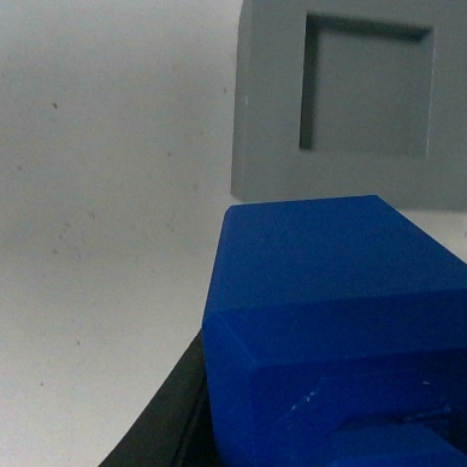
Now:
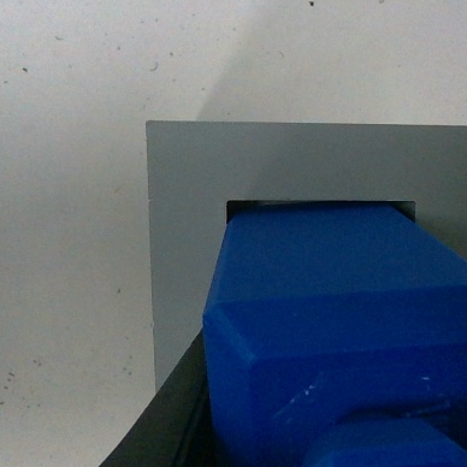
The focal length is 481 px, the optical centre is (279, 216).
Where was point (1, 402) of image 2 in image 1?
[57, 250]
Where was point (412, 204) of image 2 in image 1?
[430, 33]
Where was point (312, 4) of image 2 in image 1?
out of view
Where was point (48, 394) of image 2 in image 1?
[100, 245]
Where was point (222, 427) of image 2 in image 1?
on the gripper
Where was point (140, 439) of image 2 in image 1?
on the gripper
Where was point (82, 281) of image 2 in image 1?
[139, 143]
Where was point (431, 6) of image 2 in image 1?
out of view
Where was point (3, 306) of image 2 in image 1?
[67, 161]
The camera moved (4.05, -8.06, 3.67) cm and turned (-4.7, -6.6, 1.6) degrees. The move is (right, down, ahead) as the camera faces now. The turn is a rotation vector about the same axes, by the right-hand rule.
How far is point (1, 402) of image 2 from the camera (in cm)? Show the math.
In image 1: (57, 250)
Lens distortion: small
Corrected for the turn = (57, 250) rotated by (4.7, 6.6, -1.6) degrees = (122, 215)
Shift in y = 215 − 402 = -187 px
Pixels from centre = 215 − 216 = -1 px
Depth = (focal length × move down − pixels from centre × move ahead) ÷ shift = (481 × (-8.06) − (-1) × 3.67) ÷ (-187) = (-3876.86 − (-3.67)) ÷ (-187) = -3873.19 ÷ (-187) = 20.7 cm
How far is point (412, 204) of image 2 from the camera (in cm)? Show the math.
In image 1: (430, 33)
Lens distortion: small
Corrected for the turn = (430, 33) rotated by (4.7, 6.6, -1.6) degrees = (494, -29)
Shift in y = -29 − 204 = -233 px
Pixels from centre = -29 − 216 = -245 px
Depth = (focal length × move down − pixels from centre × move ahead) ÷ shift = (481 × (-8.06) − (-245) × 3.67) ÷ (-233) = (-3876.86 − (-899.15)) ÷ (-233) = -2977.71 ÷ (-233) = 12.8 cm
